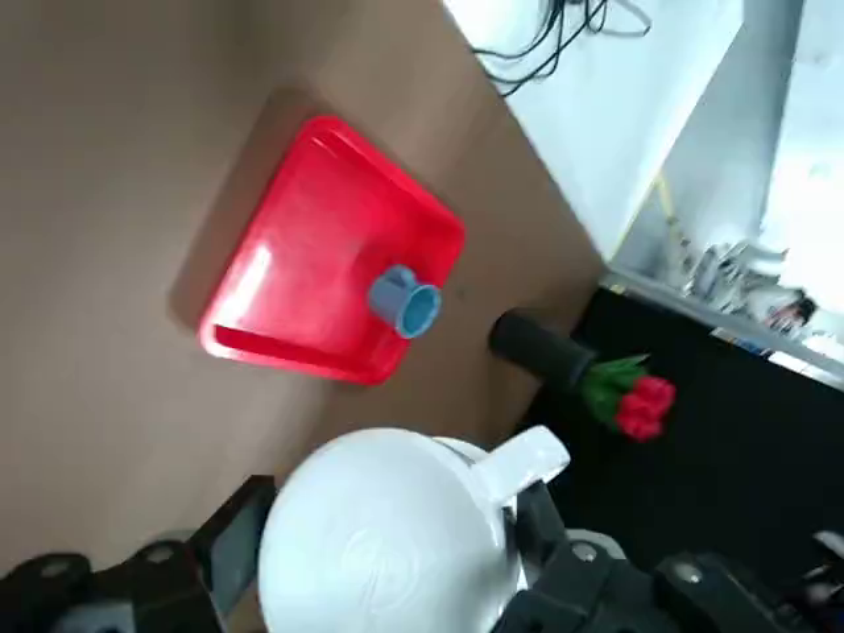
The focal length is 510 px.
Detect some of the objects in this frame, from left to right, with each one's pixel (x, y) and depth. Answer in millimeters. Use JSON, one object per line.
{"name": "red tray", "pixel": [335, 214], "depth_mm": 583}
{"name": "blue cup", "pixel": [396, 297], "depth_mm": 647}
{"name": "black vase", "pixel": [559, 361], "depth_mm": 934}
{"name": "red flower", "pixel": [636, 416], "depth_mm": 851}
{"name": "red flower", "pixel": [660, 393], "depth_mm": 843}

